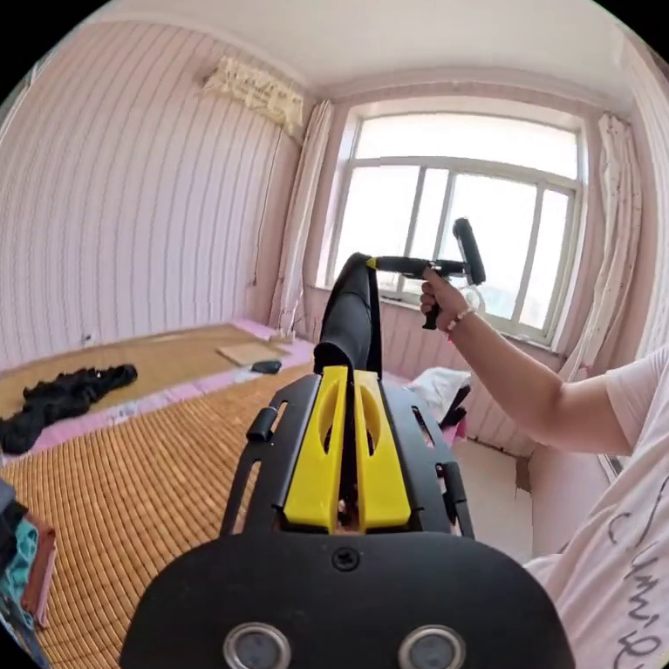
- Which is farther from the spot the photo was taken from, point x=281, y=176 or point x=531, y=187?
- point x=281, y=176
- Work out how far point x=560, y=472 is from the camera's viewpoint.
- 101 cm
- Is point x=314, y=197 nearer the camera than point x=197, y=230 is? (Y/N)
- N
